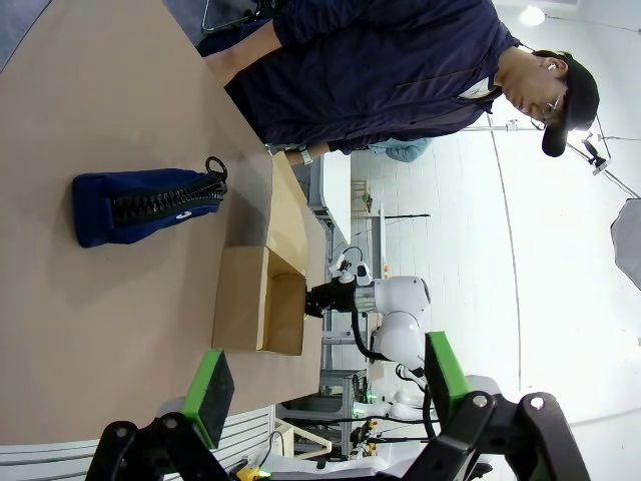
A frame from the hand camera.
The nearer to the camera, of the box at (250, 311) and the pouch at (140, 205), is the pouch.
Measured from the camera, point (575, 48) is 3.756 m away.
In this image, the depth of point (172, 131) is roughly 0.489 m.
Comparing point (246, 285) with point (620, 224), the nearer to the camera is point (246, 285).
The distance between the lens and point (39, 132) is 0.267 m.
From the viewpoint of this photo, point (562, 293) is 3.715 m away.
